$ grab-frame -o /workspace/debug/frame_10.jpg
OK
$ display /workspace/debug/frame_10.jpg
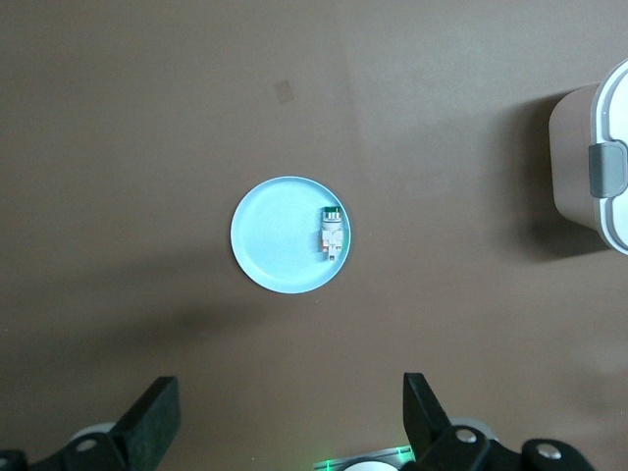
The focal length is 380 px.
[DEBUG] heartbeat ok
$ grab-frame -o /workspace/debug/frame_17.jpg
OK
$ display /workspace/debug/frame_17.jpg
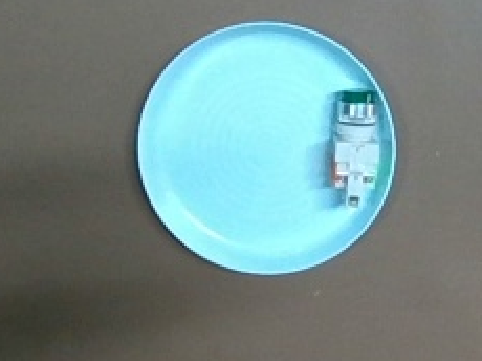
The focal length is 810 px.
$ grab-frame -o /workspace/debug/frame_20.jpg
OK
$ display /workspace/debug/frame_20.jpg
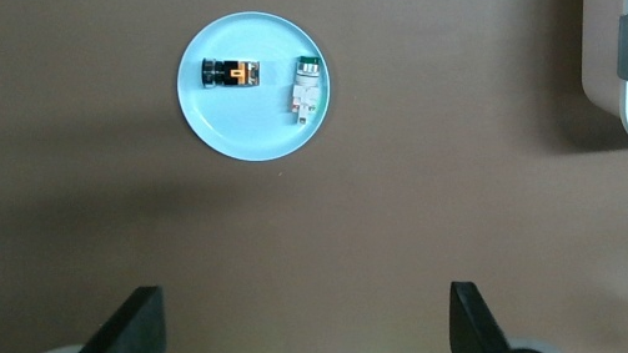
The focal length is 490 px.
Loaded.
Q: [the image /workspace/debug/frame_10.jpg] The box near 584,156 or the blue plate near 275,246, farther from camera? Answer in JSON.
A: {"value": "blue plate"}
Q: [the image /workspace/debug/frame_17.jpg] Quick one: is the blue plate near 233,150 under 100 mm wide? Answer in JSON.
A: {"value": false}
